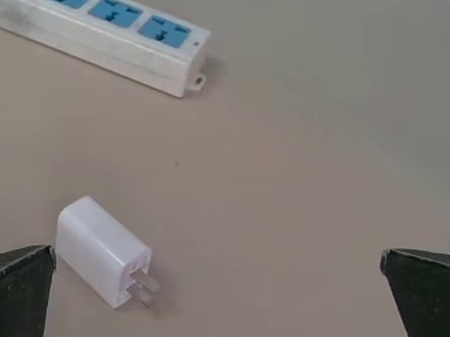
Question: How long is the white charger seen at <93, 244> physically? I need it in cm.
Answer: Approximately 6 cm

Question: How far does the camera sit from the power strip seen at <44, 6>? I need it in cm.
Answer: Approximately 35 cm

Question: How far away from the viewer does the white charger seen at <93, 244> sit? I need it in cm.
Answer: Approximately 23 cm

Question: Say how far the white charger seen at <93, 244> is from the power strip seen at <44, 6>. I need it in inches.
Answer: Approximately 8 in

